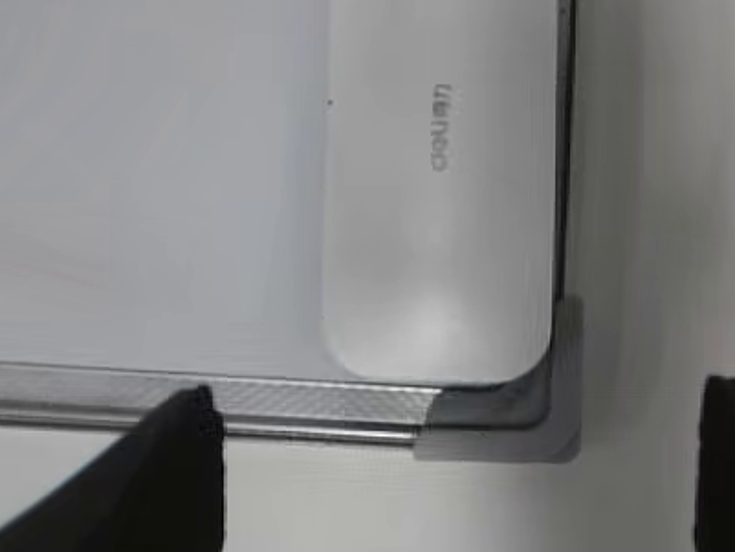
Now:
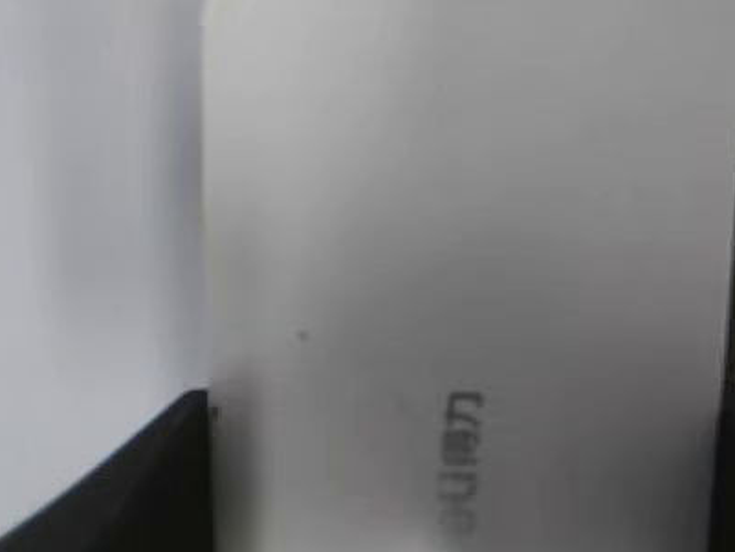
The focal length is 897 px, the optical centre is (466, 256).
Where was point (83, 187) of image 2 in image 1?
out of view
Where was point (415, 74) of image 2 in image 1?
out of view
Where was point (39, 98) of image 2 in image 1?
out of view
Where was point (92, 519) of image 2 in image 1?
on the gripper
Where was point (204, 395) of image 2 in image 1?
on the gripper
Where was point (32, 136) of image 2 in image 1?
out of view
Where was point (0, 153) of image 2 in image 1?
out of view
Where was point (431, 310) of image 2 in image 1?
out of view
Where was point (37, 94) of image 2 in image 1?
out of view
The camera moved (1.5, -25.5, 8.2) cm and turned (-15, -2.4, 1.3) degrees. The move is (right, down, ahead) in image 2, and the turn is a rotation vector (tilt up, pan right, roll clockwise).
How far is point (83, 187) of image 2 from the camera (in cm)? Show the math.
Same point in image 1: out of view, so can't triangulate
Depth by eye ~ 14.1 cm
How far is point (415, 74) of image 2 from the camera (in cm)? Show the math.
Same point in image 1: out of view, so can't triangulate
Depth by eye ~ 10.3 cm
